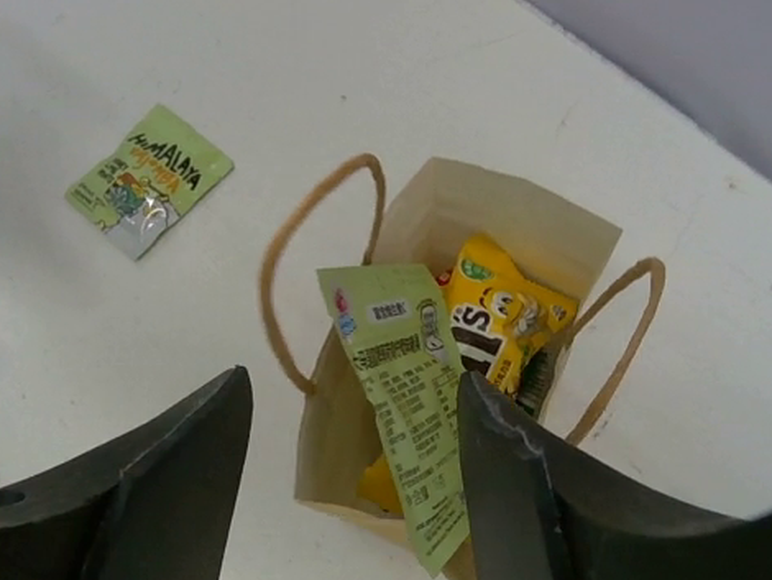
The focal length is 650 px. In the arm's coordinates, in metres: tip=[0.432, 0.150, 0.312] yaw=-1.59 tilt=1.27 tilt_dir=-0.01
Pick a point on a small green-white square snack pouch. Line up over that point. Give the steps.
Small green-white square snack pouch: at (166, 166)
Spot straight below the gripper: (386, 505)
Offset right in the image ≈ -0.174 m
Offset up in the image ≈ 0.254 m
Image right, in the arm's axes = (cos(yaw), sin(yaw)) = (cos(-1.59), sin(-1.59)) = (-0.019, -1.000)
Image up, in the arm's axes = (-sin(yaw), cos(yaw)) = (1.000, -0.019)
Move = offset right × image right + offset up × image up = -0.174 × (-0.019, -1.000) + 0.254 × (1.000, -0.019) = (0.257, 0.169) m
New position = tip + move = (0.432, 0.150) + (0.257, 0.169) = (0.689, 0.319) m
Distance to move = √(0.257² + 0.169²) = 0.308 m
Lined up to begin with (within 0.02 m)? 0.308 ≥ 0.02, so no
